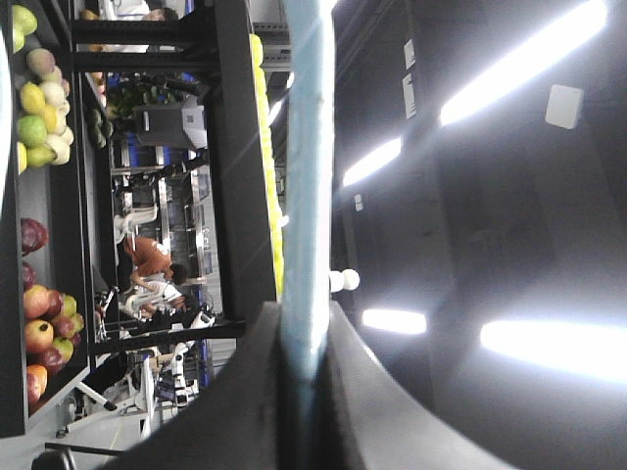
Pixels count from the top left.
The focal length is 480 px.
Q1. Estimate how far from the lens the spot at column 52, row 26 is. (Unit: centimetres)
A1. Roughly 155.5 cm

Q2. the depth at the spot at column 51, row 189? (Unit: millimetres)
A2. Roughly 1521 mm

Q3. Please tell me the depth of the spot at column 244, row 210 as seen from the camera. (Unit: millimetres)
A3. Roughly 1537 mm

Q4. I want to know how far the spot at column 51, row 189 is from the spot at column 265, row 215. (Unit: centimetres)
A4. Roughly 66.9 cm

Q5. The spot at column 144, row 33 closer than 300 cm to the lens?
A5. Yes

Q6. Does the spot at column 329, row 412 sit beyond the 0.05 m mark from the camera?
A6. Yes

